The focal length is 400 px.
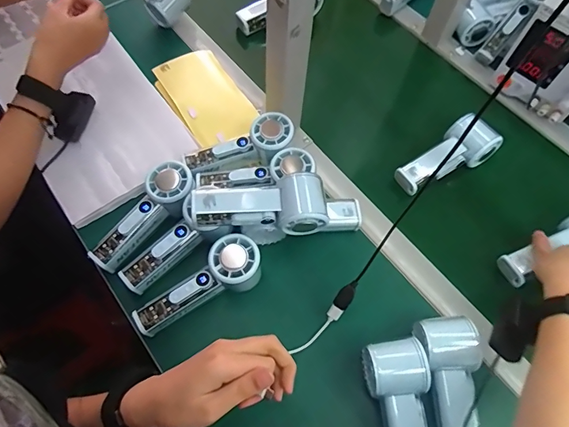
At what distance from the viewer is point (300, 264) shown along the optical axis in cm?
52.9

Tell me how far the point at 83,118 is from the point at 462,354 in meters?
0.557

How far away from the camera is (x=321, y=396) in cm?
45.7

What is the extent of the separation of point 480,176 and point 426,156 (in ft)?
0.688

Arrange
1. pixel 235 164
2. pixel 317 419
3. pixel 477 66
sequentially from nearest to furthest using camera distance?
pixel 317 419
pixel 235 164
pixel 477 66

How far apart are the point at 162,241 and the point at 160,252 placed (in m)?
0.013

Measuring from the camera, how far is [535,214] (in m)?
0.676

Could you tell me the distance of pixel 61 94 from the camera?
549 mm

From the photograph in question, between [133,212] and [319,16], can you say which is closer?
[133,212]

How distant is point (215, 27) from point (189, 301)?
0.839m

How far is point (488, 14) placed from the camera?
0.688 meters

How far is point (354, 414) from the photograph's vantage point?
44.5 cm

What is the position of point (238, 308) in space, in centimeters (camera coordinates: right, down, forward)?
(-5.8, 11.7, 50.4)

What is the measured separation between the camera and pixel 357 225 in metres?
0.522

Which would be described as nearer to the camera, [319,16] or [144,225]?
[144,225]

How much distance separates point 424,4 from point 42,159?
718 millimetres

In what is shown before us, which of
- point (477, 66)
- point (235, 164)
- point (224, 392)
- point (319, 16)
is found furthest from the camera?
point (319, 16)

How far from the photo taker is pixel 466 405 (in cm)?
40.7

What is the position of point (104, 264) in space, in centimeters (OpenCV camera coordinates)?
(-21.3, 6.0, 47.9)

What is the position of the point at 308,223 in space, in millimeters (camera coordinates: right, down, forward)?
(27, 12, 458)

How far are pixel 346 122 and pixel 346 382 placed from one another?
1.179 metres

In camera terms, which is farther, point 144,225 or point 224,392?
point 144,225

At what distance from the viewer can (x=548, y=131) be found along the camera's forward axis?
63.9cm
